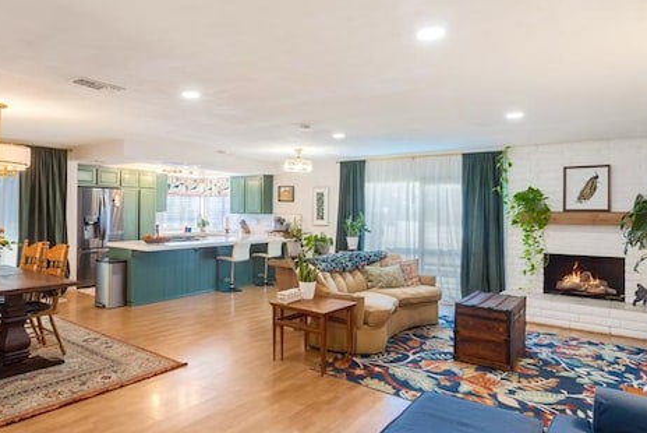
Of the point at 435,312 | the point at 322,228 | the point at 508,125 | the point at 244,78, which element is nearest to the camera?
the point at 244,78

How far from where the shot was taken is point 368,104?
12.7 feet

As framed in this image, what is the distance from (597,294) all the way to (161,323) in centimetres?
569

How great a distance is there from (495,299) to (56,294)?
174 inches

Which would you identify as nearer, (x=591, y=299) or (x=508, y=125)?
(x=508, y=125)

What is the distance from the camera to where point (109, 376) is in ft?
11.9

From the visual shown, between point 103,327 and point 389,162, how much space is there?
516 cm

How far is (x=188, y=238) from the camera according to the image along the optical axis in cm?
755

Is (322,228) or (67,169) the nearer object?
(67,169)

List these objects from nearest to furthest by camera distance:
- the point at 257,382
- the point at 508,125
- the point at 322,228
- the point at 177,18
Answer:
1. the point at 177,18
2. the point at 257,382
3. the point at 508,125
4. the point at 322,228

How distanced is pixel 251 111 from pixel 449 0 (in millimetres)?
2483

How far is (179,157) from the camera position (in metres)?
6.29

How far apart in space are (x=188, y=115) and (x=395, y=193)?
4.36m

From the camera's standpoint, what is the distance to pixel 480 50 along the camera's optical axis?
103 inches

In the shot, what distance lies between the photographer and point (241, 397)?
135 inches

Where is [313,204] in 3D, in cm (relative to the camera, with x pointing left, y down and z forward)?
(23, -24, 866)

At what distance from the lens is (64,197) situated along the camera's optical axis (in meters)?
6.81

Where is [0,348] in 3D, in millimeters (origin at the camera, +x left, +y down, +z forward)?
(2817, 1150, 3631)

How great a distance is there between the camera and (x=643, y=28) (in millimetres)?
2364

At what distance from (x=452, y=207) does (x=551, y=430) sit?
5.06 m

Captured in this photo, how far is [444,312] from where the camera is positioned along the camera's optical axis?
21.9 ft

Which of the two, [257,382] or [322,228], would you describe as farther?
[322,228]

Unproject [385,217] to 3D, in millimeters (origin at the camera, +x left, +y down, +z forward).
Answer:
(-1056, -2, 7836)
